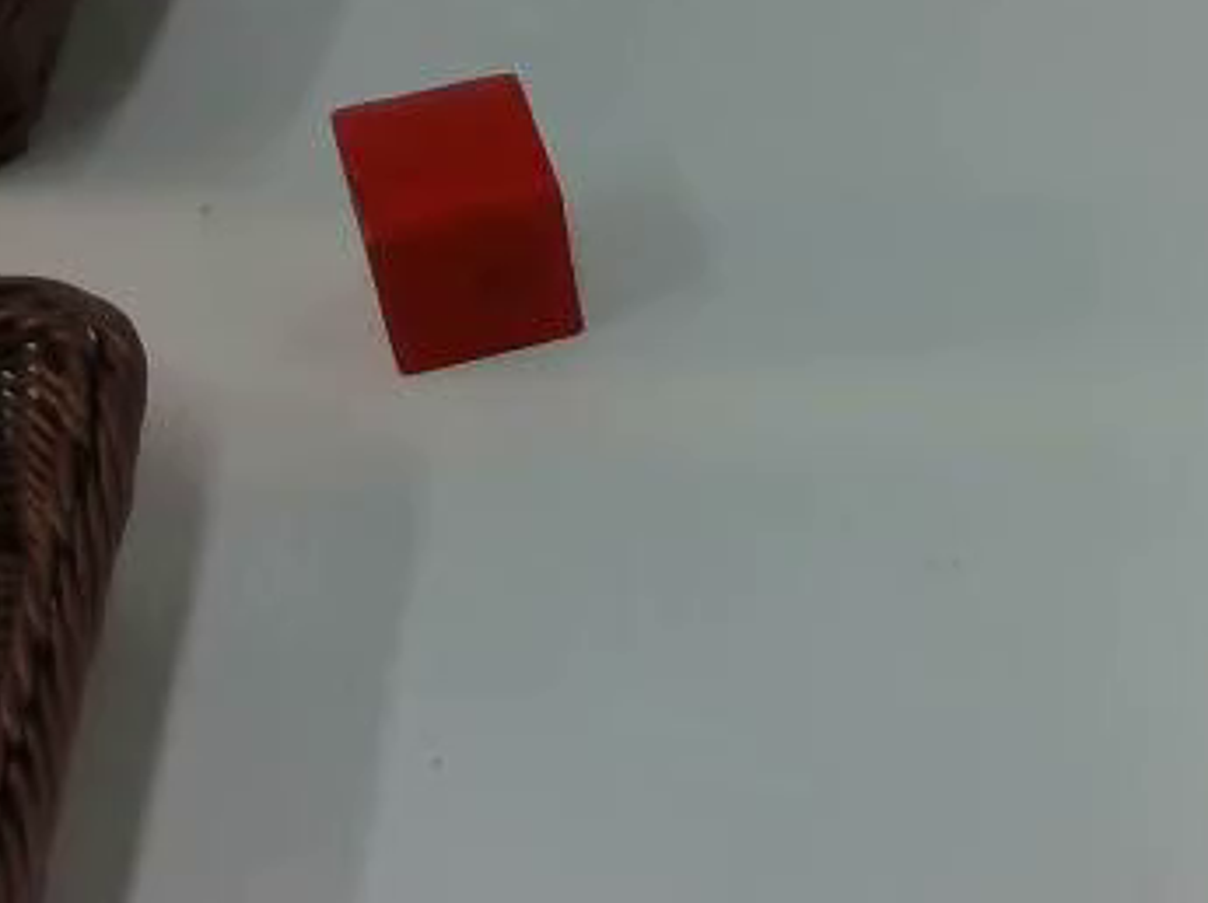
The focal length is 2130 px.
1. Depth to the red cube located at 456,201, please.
approx. 51.3 cm
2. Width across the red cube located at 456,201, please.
approx. 4.8 cm
